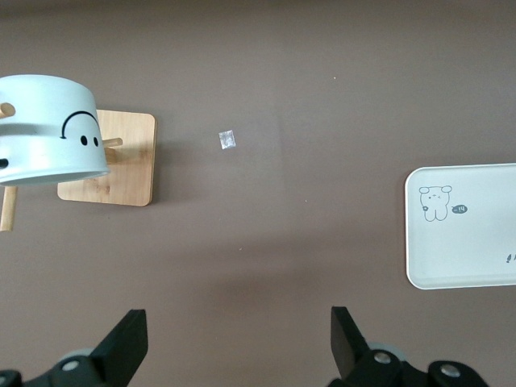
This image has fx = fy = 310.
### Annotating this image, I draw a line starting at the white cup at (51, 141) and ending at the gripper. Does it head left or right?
right

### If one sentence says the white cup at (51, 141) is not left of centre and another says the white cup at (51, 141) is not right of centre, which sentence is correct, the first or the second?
the second

